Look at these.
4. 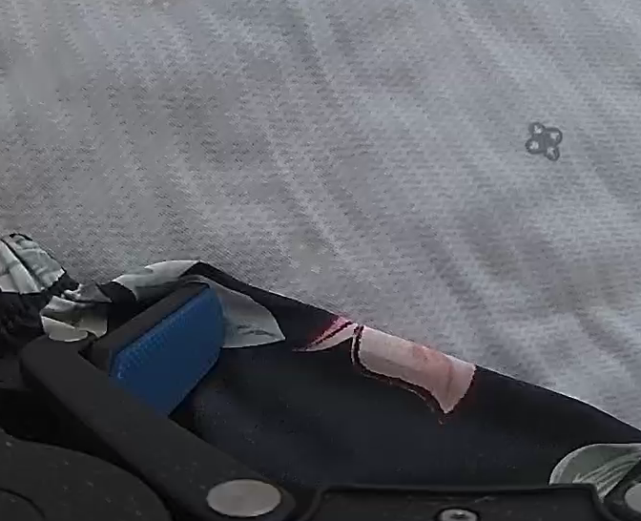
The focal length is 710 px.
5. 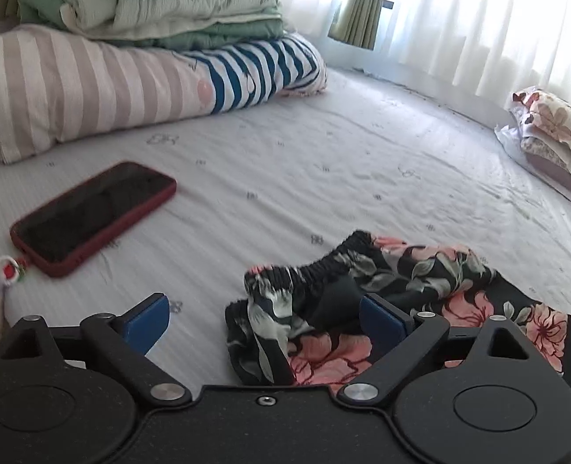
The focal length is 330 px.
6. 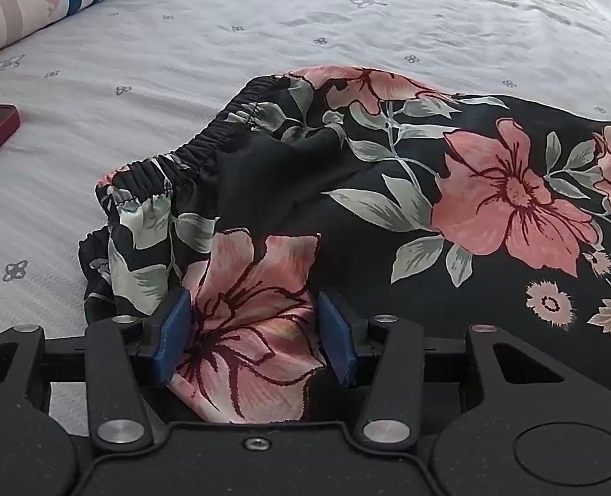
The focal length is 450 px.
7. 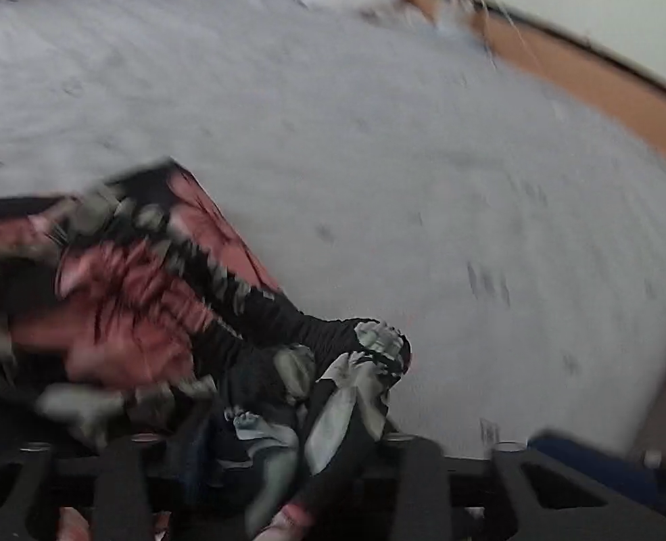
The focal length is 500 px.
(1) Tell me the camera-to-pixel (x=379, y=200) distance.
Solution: around 35.4 centimetres
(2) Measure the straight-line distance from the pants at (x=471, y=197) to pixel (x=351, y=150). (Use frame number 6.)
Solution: around 6.5 centimetres
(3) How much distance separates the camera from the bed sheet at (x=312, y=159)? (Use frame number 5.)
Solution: around 47.4 centimetres
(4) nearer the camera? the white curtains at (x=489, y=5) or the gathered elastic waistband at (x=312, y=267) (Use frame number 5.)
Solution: the gathered elastic waistband
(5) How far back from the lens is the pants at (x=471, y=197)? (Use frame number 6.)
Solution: around 21.4 centimetres
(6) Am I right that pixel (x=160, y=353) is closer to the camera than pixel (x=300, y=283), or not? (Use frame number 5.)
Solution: yes
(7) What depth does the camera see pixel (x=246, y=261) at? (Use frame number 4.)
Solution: around 15.5 centimetres
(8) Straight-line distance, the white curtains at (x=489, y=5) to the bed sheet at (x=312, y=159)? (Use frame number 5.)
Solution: around 150.5 centimetres
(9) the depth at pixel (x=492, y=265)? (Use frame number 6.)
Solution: around 19.2 centimetres
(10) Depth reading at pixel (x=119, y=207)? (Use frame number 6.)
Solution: around 14.7 centimetres
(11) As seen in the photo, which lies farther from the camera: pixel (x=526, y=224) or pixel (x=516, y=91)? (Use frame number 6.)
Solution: pixel (x=516, y=91)
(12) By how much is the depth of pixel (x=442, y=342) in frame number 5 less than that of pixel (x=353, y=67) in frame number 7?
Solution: 58.9 centimetres
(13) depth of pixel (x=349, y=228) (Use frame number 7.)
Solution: around 31.1 centimetres
